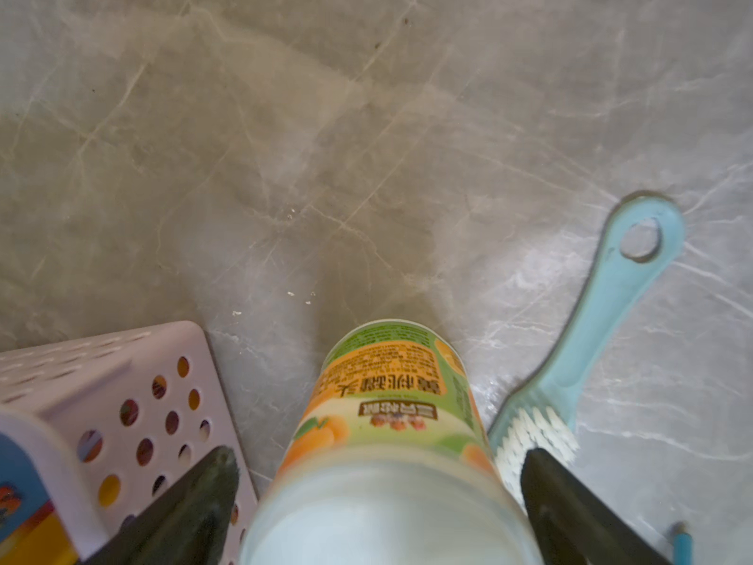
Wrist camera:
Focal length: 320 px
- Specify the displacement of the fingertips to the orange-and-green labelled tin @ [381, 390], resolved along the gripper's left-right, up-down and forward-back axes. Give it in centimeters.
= 0.2 right, 1.7 up and 1.1 forward
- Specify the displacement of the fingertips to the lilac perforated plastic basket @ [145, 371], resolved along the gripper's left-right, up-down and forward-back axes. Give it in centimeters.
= 8.5 left, 0.7 up and 2.9 forward
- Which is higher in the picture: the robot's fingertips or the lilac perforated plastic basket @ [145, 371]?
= the lilac perforated plastic basket @ [145, 371]
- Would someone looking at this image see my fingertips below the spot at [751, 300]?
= yes
